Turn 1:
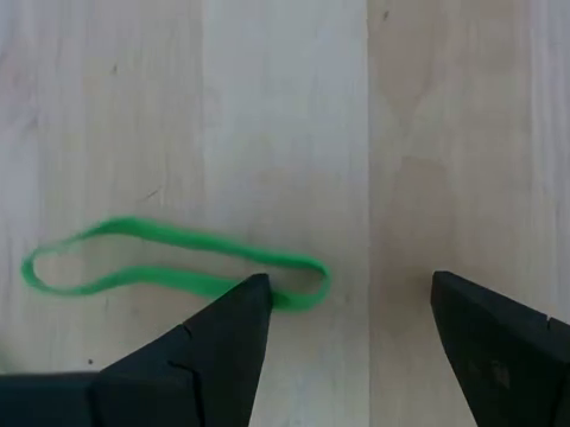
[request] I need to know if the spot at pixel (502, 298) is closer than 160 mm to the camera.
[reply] Yes.
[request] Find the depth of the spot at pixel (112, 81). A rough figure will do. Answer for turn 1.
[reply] About 87 mm.
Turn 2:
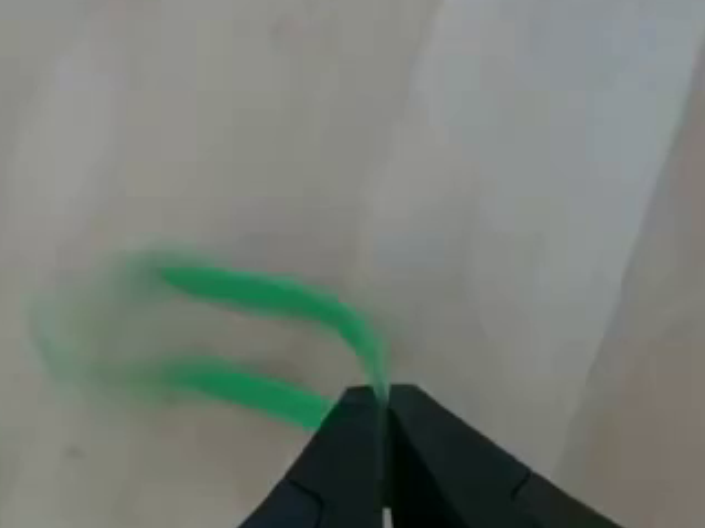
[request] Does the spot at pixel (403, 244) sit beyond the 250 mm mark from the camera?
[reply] No.
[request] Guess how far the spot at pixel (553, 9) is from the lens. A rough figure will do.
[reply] The depth is 124 mm.
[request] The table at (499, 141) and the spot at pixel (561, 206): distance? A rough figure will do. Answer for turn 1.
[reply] 22 mm
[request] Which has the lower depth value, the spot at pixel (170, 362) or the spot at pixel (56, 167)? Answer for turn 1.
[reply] The spot at pixel (170, 362).
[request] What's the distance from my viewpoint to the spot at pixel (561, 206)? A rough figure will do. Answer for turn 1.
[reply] Estimated at 86 mm.
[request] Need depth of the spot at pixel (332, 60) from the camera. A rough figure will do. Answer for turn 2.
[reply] 122 mm from the camera.
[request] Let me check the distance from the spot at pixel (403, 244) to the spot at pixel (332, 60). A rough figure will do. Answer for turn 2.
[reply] Roughly 33 mm.
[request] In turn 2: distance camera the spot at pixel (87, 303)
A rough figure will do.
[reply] Maybe 119 mm.
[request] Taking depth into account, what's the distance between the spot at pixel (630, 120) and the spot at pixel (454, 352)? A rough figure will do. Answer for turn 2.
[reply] That's roughly 49 mm.
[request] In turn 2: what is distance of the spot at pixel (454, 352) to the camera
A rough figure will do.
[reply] That's 121 mm.
